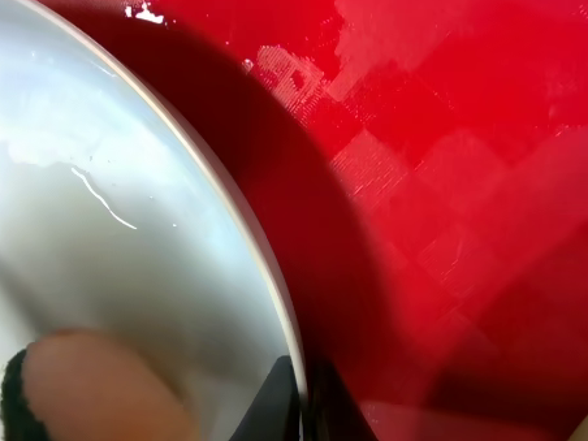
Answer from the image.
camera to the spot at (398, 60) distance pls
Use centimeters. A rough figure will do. 8cm
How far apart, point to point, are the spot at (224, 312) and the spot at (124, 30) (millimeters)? 71mm
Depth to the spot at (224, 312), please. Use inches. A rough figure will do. 4in
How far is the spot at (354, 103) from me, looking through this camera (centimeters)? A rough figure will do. 8cm
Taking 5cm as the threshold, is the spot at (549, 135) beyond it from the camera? Yep
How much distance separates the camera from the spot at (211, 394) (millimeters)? 115mm
